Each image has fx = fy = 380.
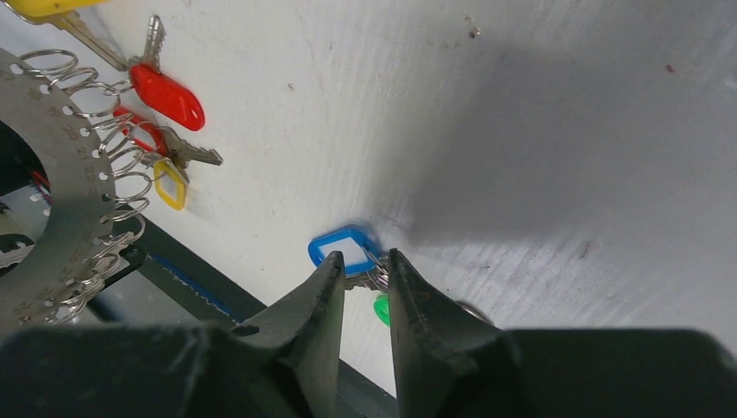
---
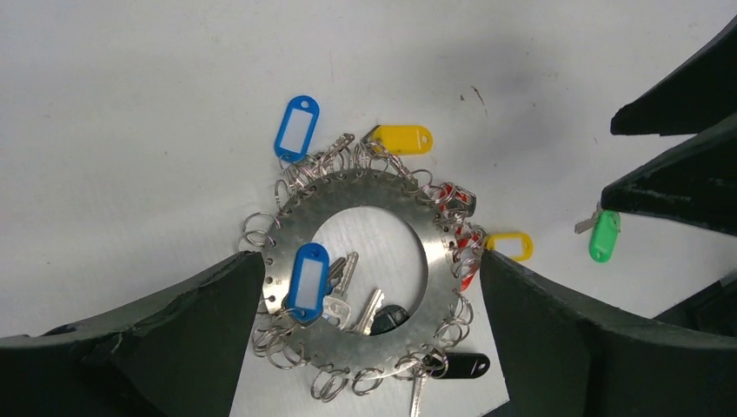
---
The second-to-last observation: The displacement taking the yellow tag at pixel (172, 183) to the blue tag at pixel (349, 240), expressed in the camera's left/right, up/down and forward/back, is 0.115m to the right, 0.031m down and 0.067m back.
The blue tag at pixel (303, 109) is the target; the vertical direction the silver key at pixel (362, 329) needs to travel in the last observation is up.
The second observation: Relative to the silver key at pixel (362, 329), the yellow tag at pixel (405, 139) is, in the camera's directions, 0.032m to the right, 0.134m up and 0.028m forward.
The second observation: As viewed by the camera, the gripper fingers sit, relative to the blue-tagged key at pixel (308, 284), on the right.
